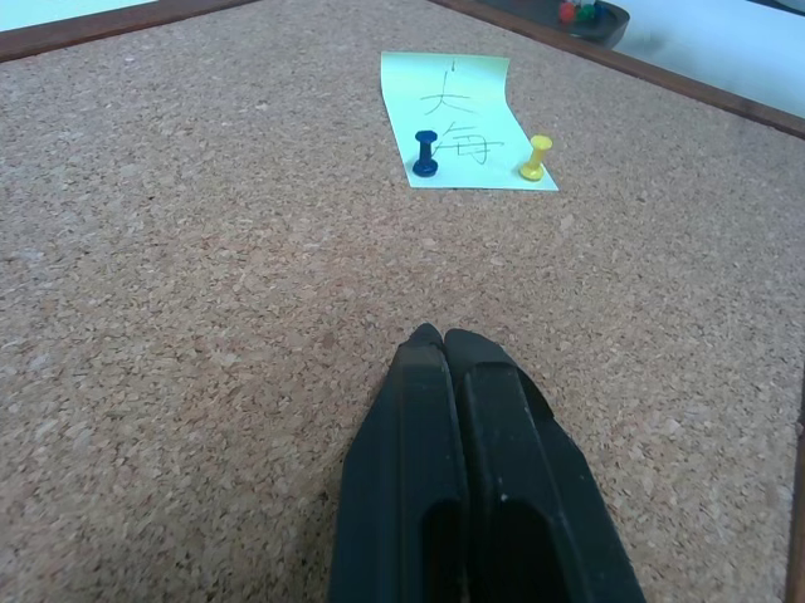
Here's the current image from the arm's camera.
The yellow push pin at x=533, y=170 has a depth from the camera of 16.6cm.
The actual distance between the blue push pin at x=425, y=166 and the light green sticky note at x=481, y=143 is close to 3.3cm.
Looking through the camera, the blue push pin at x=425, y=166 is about 15.7cm away.
